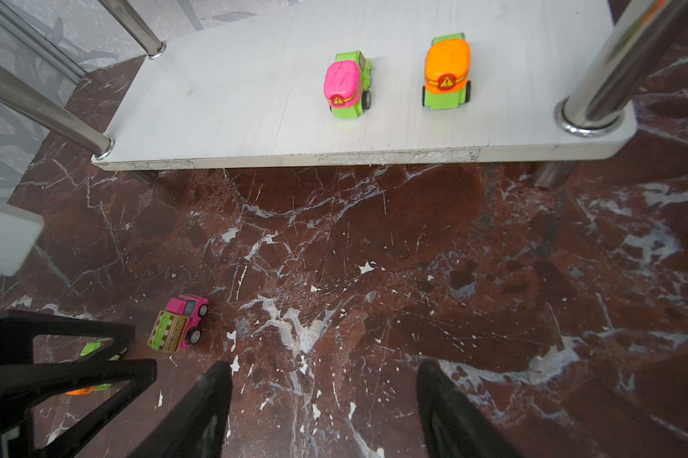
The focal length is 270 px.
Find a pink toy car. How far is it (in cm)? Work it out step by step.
Location: (176, 333)
Endpoints: (157, 318), (201, 329)
Apparent span = √((201 - 157)² + (329 - 318)²) = 45 px
True span ≈ 4.0 cm
Distance from the camera = focal length × true span / apparent span = 270 × 4.0 / 45 = 24.0 cm
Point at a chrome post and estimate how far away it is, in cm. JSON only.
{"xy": [144, 35], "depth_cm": 37.0}
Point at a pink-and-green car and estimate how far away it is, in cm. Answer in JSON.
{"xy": [347, 77], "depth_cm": 19.2}
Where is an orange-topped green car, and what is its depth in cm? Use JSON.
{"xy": [447, 87], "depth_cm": 16.9}
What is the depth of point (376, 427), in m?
0.19
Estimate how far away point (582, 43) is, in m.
0.18
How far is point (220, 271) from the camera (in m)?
0.29
